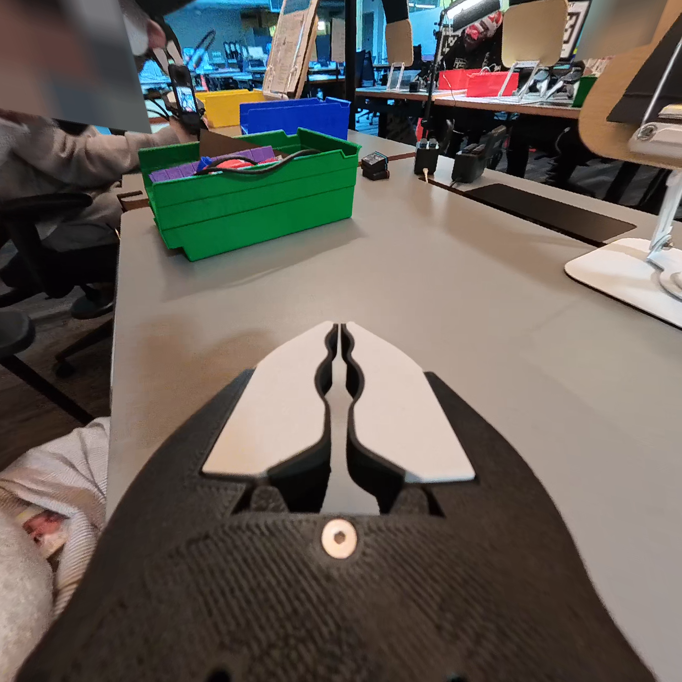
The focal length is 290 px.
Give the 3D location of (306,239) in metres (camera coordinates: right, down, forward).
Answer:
(-0.053, -0.155, 0.436)

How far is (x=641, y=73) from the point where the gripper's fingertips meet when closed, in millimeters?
352

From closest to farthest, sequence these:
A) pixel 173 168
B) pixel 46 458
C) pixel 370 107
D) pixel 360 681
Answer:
pixel 360 681, pixel 46 458, pixel 173 168, pixel 370 107

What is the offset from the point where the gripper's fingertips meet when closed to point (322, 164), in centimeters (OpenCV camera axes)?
(-2.5, -23.7, 25.1)

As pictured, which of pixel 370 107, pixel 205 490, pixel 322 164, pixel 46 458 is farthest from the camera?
pixel 370 107

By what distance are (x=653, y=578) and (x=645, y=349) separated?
0.629 ft

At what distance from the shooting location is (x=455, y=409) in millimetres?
83

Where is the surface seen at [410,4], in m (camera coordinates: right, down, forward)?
(1.107, -5.360, 4.562)

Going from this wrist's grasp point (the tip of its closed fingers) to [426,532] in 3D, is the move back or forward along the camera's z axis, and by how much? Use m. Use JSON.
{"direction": "back", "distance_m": 0.094}

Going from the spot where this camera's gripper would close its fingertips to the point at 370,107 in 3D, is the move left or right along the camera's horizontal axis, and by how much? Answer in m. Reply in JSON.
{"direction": "right", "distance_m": 0.281}

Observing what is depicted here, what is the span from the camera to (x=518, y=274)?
0.347 metres

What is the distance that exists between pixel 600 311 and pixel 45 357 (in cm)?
182.7

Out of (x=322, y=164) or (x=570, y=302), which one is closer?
(x=570, y=302)

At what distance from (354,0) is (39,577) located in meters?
1.821

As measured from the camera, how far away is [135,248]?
43.1 cm

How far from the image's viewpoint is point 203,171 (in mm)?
343

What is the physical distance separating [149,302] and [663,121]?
1.686ft

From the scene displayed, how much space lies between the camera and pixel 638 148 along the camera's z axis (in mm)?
243

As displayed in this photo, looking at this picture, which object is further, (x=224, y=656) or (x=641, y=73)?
(x=641, y=73)

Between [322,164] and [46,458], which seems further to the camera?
[322,164]

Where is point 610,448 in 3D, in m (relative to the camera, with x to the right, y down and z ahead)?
(0.181, 0.072, 0.192)

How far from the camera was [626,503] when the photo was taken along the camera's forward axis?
16.9 cm

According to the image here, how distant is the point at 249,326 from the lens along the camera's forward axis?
296mm

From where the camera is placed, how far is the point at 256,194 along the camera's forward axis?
1.236 feet

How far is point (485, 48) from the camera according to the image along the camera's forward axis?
2.290m

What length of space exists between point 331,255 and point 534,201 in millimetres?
397

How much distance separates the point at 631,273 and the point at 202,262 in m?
0.533
